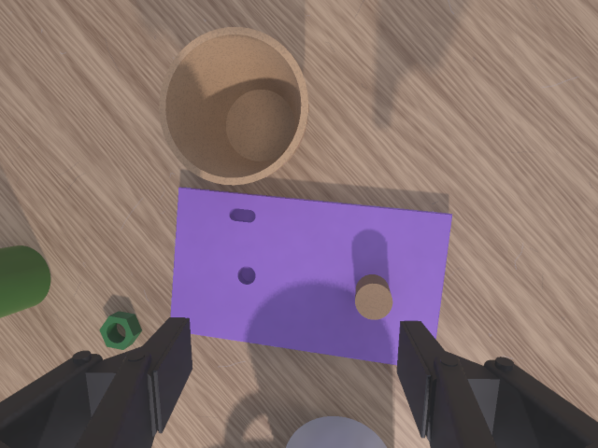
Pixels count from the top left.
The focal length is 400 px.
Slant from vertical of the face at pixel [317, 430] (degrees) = 3 degrees
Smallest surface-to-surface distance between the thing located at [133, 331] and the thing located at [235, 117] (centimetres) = 11.0 centimeters
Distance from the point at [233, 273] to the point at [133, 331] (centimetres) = 7.3 centimeters
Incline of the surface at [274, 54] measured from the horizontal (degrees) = 81 degrees
